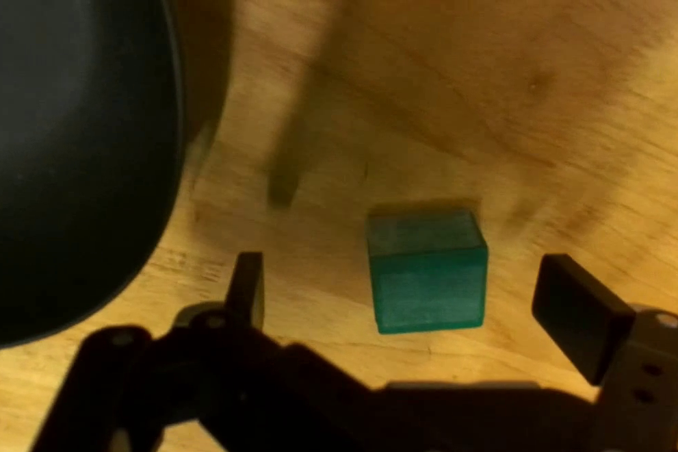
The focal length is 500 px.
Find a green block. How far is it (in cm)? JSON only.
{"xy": [426, 245], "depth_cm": 16.5}
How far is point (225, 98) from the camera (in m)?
0.17
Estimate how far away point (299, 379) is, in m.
0.09
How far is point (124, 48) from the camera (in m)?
0.15
